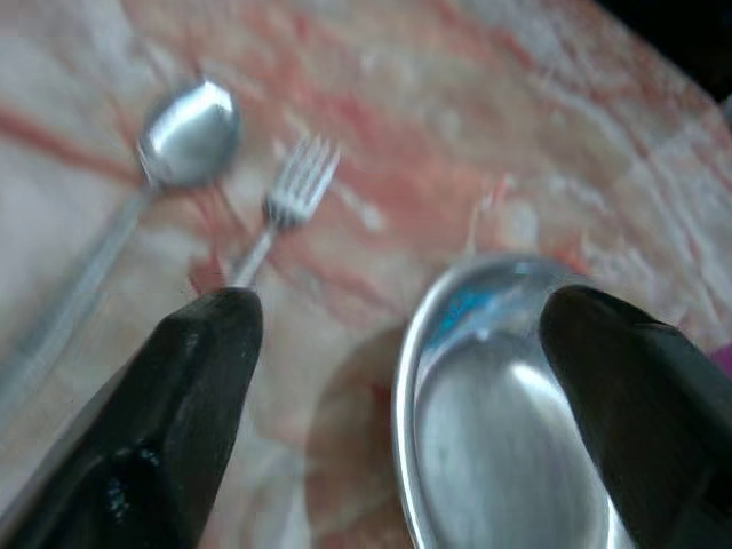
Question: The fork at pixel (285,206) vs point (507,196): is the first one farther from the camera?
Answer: no

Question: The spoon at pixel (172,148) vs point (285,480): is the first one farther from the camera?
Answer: yes

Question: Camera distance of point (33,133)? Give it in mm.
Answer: Approximately 183 millimetres.

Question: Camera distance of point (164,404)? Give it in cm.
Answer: Somewhere near 6 centimetres.

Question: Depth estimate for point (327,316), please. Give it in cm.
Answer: 20 centimetres from the camera.

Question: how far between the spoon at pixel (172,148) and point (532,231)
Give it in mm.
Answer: I'd say 221 millimetres.

